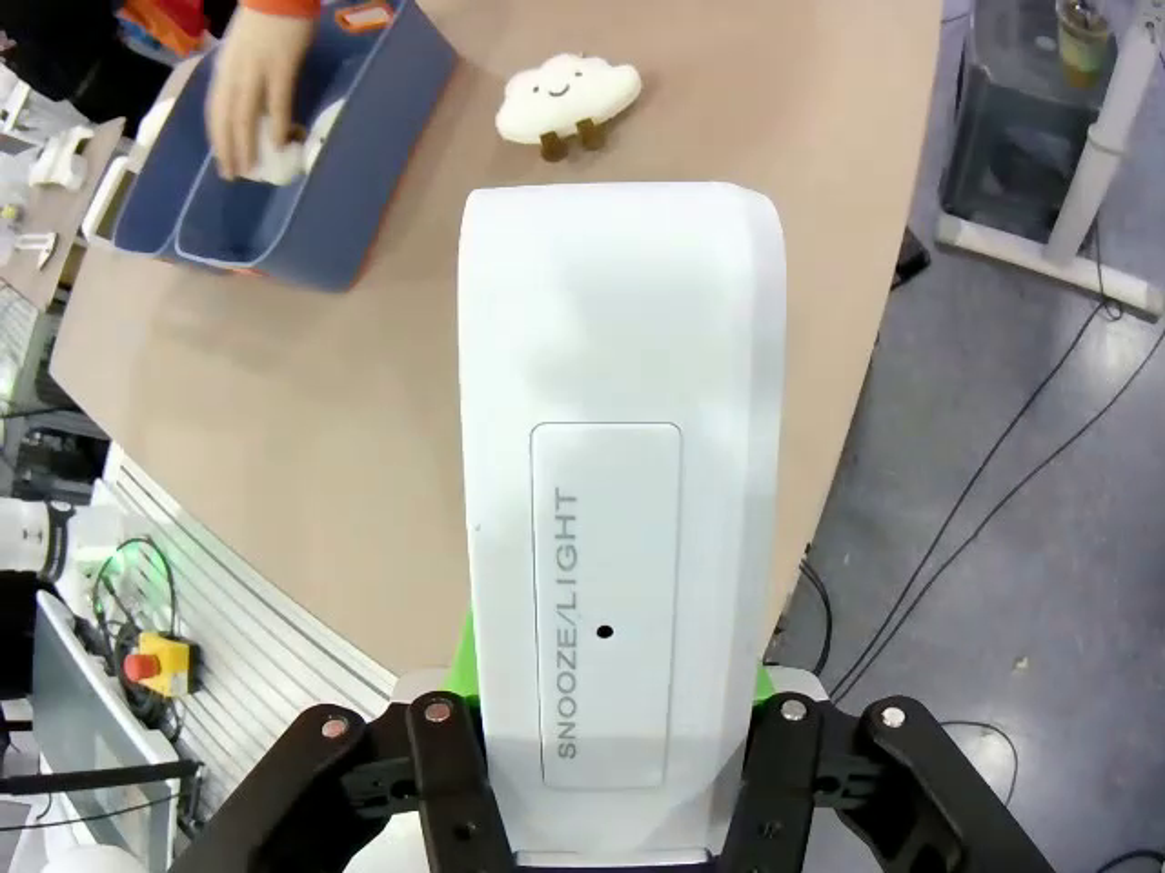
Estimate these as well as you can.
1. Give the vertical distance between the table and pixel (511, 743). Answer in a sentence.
Its height is 27.3 centimetres.
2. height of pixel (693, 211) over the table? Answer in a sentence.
Its height is 28.8 centimetres.
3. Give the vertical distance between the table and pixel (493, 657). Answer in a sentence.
It's 27.9 centimetres up.
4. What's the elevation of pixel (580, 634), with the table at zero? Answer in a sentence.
Its height is 27.5 centimetres.
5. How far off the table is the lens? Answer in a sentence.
The camera is at 36.3 centimetres.
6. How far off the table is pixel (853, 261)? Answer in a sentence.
It's 0.0 centimetres up.
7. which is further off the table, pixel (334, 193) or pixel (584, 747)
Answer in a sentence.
Pixel (584, 747) is higher.
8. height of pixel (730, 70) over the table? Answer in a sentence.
Its height is 0.0 centimetres.
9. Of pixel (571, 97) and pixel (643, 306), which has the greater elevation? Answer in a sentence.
It's pixel (643, 306).
